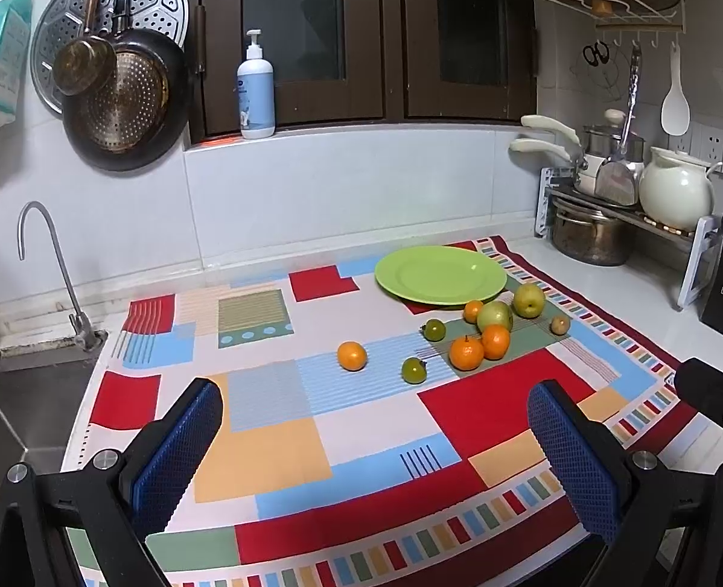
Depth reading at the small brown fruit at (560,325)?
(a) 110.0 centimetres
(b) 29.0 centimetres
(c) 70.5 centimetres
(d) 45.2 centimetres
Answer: d
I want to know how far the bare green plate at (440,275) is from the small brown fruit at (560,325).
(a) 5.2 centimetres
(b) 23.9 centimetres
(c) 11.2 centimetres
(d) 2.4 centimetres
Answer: b
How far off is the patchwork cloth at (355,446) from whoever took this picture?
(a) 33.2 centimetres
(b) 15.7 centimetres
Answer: a
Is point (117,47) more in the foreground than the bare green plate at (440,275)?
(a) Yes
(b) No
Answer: a
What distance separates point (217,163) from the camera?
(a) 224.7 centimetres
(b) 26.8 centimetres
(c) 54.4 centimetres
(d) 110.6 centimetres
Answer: c
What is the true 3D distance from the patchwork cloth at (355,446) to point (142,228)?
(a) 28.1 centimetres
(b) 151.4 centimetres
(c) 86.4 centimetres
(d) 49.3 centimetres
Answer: d
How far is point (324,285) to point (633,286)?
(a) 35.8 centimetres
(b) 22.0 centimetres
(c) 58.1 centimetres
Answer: c
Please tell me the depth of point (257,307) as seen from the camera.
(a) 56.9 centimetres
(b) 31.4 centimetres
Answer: a
